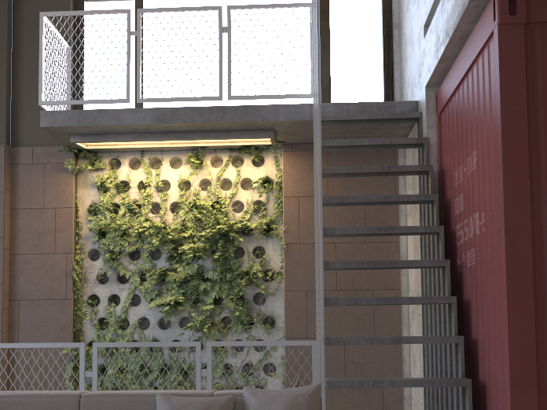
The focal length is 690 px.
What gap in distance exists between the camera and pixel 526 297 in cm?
414

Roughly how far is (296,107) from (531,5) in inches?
106

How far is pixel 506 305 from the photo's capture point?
4152 millimetres

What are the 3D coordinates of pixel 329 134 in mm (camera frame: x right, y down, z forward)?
(576, -712, 7219)

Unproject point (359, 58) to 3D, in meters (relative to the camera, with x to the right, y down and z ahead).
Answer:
(0.95, -1.61, 7.89)

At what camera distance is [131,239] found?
24.8ft

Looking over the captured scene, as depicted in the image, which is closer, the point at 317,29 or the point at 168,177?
the point at 317,29

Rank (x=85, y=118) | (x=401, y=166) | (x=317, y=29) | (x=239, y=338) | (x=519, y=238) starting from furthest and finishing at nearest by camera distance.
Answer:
(x=239, y=338), (x=85, y=118), (x=401, y=166), (x=317, y=29), (x=519, y=238)

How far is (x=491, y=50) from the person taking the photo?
4.65 metres

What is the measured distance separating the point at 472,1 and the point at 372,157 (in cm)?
283

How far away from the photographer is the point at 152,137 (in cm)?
704

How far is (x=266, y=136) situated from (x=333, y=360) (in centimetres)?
241

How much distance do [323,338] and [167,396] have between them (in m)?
2.03

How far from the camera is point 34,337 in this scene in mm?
7298

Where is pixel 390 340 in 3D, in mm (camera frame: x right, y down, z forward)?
(841, 968, 4865)

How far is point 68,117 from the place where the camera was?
6820 mm

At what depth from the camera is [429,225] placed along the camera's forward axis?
6.12m

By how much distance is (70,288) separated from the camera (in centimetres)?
738

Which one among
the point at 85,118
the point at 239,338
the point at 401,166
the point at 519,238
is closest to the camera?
the point at 519,238

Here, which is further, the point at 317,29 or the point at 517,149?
the point at 317,29

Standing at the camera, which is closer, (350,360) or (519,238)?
(519,238)

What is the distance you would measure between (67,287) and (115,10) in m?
2.90

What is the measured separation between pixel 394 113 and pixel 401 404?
2938mm
